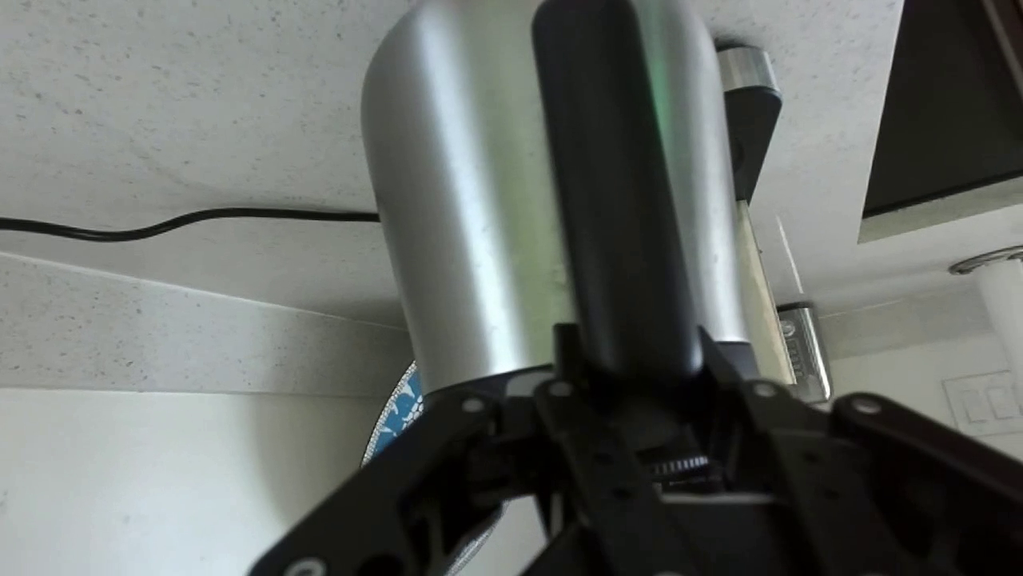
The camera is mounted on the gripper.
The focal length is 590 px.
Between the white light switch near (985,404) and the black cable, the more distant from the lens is the white light switch.
